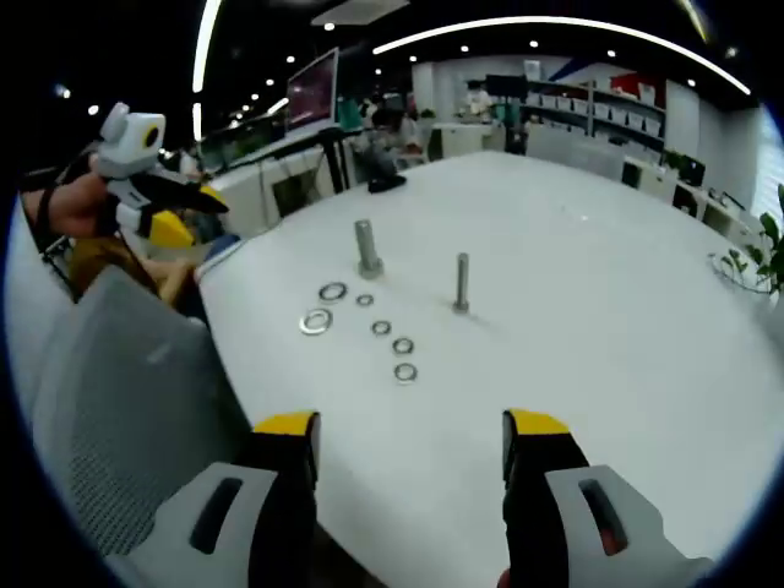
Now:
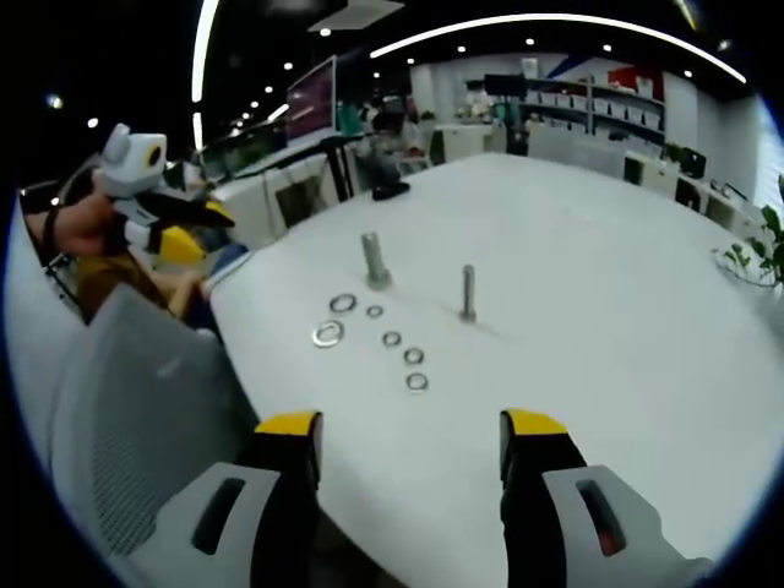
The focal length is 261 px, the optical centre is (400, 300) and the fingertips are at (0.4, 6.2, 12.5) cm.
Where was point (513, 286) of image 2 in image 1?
[508, 278]
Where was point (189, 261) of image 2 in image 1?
[180, 248]
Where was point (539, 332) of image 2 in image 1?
[534, 326]
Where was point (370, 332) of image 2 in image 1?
[359, 321]
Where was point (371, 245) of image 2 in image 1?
[364, 233]
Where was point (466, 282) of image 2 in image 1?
[460, 272]
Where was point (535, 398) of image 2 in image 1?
[533, 396]
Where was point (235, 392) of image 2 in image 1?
[221, 381]
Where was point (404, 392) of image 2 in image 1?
[392, 383]
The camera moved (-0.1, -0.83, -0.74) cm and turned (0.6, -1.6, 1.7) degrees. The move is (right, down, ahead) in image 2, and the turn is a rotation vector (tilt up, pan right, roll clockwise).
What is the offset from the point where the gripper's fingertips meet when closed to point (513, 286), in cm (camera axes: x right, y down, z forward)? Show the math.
In image 1: (508, 278)
Lens distortion: small
Corrected for the turn = (508, 278) rotated by (-0.6, 1.6, -1.7) degrees = (516, 277)
Disparity in y = 277 - 286 = -9 px, too small to triangulate
Depth by eye ≈ 27.8 cm
Right of the camera ≈ 12.9 cm
Down from the camera ≈ -1.6 cm
Offset = (right, down, depth) - fingertips = (12.9, -1.6, 27.8) - (0.4, 6.2, 12.5) = (12.5, -7.8, 15.3) cm
Is that point where the fingertips would close? no
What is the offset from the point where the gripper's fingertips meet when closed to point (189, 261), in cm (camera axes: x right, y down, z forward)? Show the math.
In image 1: (180, 248)
Lens distortion: too large to triangulate
Depth by eye ≈ 17.5 cm
Right of the camera ≈ -19.0 cm
Down from the camera ≈ -3.5 cm
Offset = (right, down, depth) - fingertips = (-19.0, -3.5, 17.5) - (0.4, 6.2, 12.5) = (-19.4, -9.7, 5.0) cm
Is that point where the fingertips would close? no
